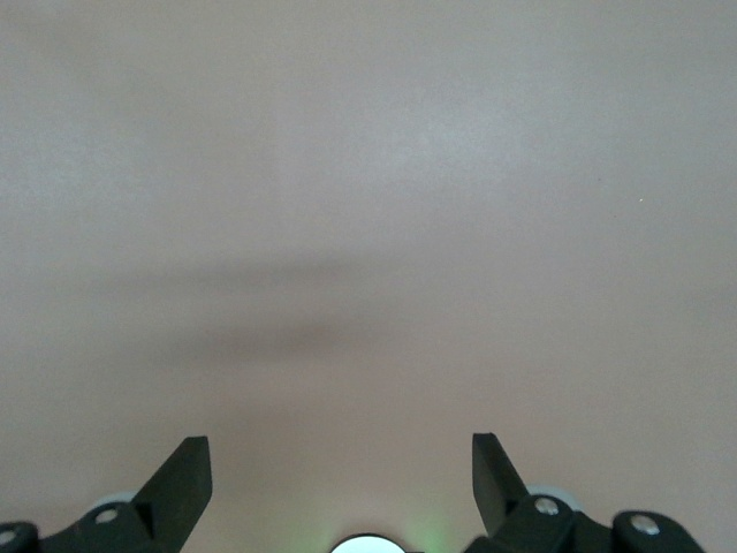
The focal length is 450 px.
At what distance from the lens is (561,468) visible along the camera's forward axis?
0.693 m

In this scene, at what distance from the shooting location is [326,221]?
0.620m

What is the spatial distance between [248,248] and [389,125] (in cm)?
25.9

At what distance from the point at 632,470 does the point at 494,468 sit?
72.3 cm

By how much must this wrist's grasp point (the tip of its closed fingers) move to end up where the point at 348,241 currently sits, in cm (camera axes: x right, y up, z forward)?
(-2.2, 11.1, 46.2)

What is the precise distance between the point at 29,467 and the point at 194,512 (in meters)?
0.785

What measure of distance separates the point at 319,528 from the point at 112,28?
31.04 inches

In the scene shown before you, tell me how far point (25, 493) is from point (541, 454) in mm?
825

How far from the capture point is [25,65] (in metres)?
0.583

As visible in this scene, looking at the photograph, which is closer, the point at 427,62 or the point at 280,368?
the point at 427,62

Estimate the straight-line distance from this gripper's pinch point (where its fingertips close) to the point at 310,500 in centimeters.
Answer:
62.9

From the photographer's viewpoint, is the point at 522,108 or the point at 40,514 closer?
the point at 522,108

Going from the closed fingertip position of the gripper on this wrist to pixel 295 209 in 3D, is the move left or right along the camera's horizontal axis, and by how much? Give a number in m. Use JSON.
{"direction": "left", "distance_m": 0.094}

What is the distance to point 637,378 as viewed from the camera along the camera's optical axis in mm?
661

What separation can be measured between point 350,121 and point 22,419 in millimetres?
676

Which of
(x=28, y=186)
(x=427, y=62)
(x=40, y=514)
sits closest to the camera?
(x=427, y=62)

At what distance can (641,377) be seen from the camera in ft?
2.167

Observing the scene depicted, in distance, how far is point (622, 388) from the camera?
665 mm

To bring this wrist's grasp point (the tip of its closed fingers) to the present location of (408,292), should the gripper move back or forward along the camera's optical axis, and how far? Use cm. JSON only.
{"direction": "forward", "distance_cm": 47.6}

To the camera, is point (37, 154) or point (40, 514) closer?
point (37, 154)

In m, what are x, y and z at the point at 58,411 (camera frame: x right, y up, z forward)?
(-0.485, -0.207, 0.683)

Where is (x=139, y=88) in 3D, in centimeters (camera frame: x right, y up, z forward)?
(-30.8, 25.3, 58.7)

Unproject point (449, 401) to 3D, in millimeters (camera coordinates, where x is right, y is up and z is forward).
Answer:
(118, -186, 673)

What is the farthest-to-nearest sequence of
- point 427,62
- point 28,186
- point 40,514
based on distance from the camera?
1. point 40,514
2. point 28,186
3. point 427,62

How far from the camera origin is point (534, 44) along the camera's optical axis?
1.874ft

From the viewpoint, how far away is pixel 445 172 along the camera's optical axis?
605 mm

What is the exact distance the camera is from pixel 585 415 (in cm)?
67.4
